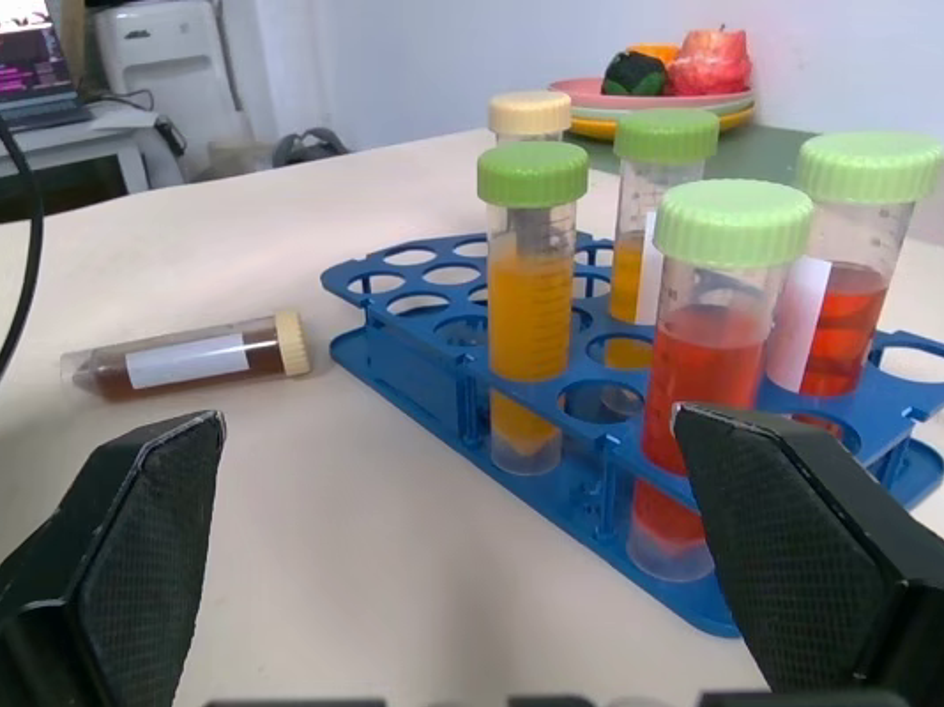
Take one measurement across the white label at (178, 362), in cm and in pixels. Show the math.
Real size ≈ 5.4 cm
Endpoints: (127, 372), (244, 351)
Size in the image = sqrt((244 - 127)^2 + (372 - 351)^2) = 119 px
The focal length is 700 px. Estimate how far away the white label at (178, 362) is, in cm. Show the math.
Distance from the camera = focal length * real size / size in the image = 700 * 5.4 / 119 = 31.8 cm
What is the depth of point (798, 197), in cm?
16.0
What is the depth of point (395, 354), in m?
0.301
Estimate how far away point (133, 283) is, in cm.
46.4
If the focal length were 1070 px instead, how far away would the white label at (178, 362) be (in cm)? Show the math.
Distance from the camera = focal length * real size / size in the image = 1070 * 5.4 / 119 = 48.6 cm
